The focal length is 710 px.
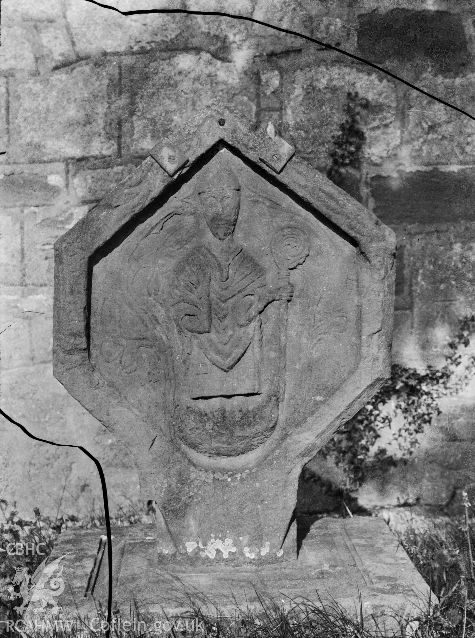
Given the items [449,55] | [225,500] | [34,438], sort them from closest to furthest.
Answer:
[34,438] < [225,500] < [449,55]

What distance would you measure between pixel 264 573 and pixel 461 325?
1821mm

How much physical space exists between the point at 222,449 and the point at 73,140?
197 cm

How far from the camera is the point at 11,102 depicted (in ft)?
12.3

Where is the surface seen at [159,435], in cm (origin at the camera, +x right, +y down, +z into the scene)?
(-29, 44, 268)

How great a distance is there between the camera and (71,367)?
102 inches

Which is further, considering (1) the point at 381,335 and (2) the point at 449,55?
(2) the point at 449,55

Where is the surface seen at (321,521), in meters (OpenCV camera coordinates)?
(0.38, 0.91, 3.19)

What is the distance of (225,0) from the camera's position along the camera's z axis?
3672mm

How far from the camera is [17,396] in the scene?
379cm

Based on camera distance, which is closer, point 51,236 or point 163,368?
point 163,368

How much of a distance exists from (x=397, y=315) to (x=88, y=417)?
1.74 metres

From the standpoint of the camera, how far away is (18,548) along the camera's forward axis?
340 centimetres

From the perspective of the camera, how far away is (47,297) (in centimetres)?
376

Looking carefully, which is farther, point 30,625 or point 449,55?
point 449,55

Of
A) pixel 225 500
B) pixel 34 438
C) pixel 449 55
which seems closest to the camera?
pixel 34 438

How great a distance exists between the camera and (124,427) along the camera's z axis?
2.64 meters

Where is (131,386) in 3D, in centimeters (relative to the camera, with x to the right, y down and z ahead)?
(-40, 26, 269)

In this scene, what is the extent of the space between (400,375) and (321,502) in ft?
2.63

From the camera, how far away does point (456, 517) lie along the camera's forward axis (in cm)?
373

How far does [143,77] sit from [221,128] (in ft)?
4.59

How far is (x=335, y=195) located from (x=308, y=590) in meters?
1.41

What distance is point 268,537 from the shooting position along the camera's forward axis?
2668 millimetres
